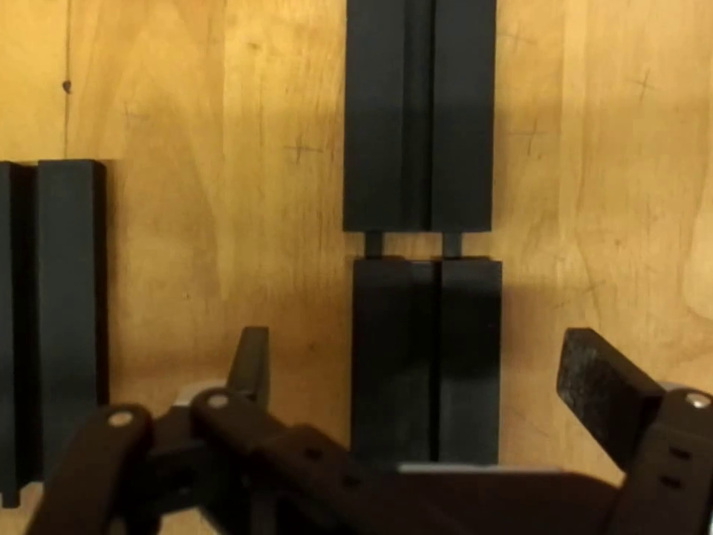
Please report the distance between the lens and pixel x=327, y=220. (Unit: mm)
around 251mm

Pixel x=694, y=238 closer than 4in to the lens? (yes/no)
no

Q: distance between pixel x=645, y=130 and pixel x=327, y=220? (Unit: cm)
around 14.5cm

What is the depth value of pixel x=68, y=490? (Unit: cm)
around 8.1cm

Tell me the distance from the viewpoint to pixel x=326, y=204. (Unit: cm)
around 25.1cm

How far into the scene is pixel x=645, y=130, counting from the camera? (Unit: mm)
around 251mm

